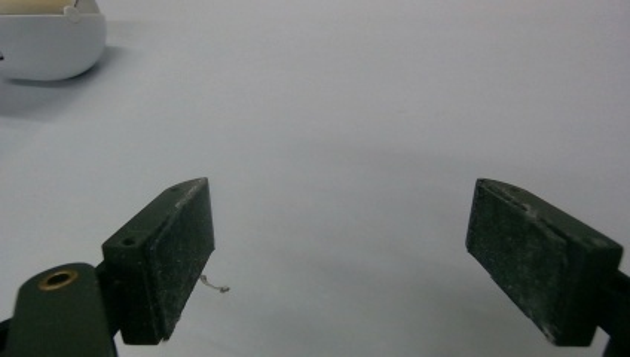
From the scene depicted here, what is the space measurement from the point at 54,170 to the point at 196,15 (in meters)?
0.18

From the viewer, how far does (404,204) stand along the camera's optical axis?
5.33 inches

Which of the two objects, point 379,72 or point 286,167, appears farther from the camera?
point 379,72

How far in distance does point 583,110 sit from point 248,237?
0.537 feet

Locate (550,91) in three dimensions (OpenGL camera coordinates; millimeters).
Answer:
(118, 44, -159)

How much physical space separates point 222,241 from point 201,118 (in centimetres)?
9.1

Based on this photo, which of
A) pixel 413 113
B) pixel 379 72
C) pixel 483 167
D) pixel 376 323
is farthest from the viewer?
pixel 379 72

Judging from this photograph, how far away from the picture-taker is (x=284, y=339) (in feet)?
0.37

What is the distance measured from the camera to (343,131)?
0.17 metres

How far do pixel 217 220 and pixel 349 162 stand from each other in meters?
0.07

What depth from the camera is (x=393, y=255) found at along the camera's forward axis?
0.12 m

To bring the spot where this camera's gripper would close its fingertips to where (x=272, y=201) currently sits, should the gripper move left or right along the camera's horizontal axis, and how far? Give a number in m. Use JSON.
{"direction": "left", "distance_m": 0.028}

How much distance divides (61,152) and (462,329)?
0.24 meters

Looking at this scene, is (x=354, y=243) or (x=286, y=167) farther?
(x=286, y=167)

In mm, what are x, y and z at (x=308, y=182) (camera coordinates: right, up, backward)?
(-2, -1, -152)

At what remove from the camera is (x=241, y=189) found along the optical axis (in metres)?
0.16

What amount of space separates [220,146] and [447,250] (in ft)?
0.41

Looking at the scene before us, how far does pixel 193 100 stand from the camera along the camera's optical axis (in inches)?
8.27

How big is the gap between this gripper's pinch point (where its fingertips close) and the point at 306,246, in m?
0.03

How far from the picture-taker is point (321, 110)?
0.18 metres

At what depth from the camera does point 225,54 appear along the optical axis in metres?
0.24

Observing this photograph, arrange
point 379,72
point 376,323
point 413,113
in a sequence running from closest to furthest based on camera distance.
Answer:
1. point 376,323
2. point 413,113
3. point 379,72

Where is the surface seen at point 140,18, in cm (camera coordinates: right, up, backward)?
(-17.0, 15.8, -31.5)

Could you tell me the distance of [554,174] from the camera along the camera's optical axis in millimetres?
132

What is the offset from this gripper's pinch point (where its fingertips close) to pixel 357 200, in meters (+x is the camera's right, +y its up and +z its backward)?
(0.010, -0.001, -0.029)

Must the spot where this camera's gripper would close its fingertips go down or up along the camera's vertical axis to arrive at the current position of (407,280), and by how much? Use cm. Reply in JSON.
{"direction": "down", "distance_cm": 2.8}

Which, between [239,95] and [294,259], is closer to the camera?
[294,259]
